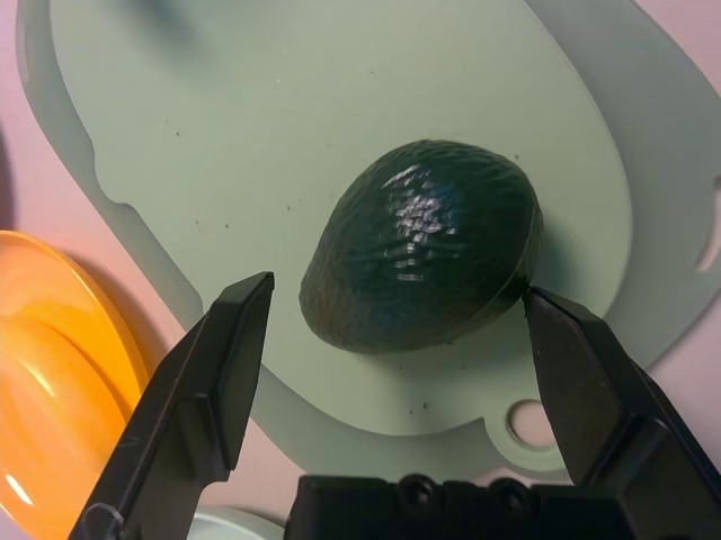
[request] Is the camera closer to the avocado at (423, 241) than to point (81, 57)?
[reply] Yep.
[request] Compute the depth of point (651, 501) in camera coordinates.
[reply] 7.6 centimeters.
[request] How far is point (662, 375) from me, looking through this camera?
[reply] 15.1 centimeters.
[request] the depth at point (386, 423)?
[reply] 20.0 centimeters.
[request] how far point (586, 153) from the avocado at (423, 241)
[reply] 7.4 centimeters.
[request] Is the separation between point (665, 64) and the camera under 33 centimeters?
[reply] Yep.
